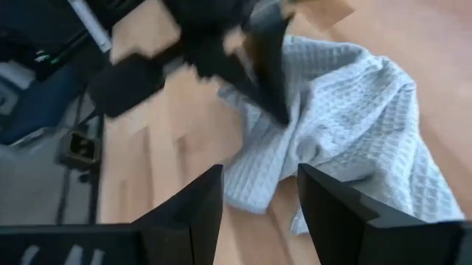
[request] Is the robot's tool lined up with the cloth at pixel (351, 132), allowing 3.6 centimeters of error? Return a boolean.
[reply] false
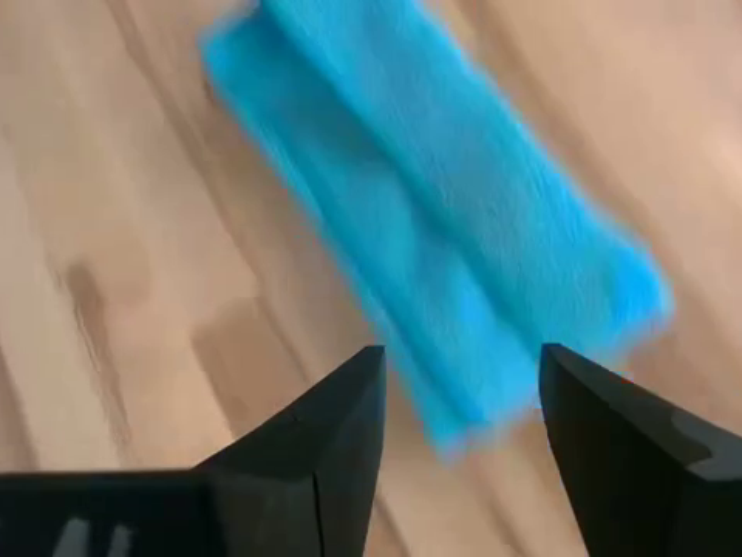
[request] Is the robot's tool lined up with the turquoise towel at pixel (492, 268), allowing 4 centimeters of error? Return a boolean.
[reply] true
